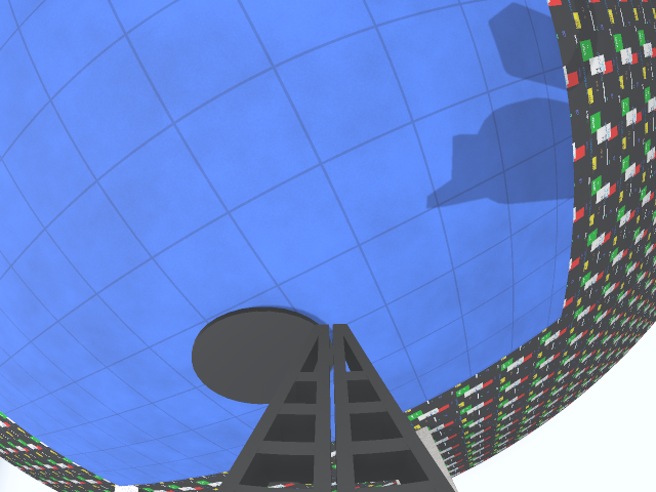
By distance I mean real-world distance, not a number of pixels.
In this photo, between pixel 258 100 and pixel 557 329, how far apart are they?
2.40 m

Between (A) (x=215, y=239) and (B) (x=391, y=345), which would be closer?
(A) (x=215, y=239)

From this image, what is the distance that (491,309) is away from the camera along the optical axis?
219 mm

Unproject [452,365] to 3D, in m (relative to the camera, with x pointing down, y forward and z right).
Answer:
(0.105, 0.245, 0.109)

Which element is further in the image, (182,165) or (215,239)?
(215,239)

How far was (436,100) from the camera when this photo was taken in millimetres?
135

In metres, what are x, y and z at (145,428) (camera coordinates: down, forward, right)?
(0.167, 0.215, -0.167)

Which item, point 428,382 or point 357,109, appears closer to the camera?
point 357,109

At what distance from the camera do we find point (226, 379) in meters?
0.19

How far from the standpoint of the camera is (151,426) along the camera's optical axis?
21.5 centimetres

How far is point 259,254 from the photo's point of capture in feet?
0.51

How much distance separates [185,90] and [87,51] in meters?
0.06

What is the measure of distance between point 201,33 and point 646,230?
9.756 ft

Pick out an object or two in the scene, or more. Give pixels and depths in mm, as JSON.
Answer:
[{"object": "coaster", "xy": [250, 352], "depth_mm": 183}]

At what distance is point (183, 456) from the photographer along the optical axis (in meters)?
0.25

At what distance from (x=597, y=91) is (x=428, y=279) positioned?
62.02 inches

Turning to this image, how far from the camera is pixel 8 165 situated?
0.10 metres

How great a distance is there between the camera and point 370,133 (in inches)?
5.42
